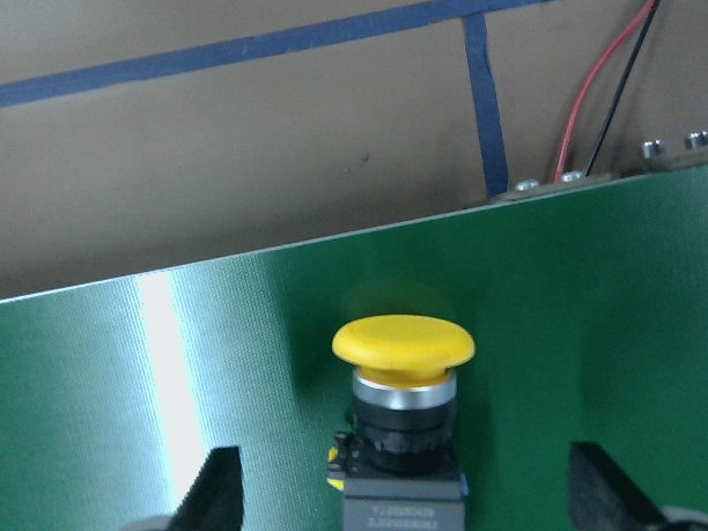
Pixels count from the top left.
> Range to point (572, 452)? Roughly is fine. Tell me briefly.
I'd say 14 cm.
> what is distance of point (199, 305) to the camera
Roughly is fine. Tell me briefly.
About 18 cm.
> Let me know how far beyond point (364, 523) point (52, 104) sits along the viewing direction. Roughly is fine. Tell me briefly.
Point (52, 104) is 9 cm farther back.
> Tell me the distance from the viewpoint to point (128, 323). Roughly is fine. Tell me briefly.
I'd say 18 cm.
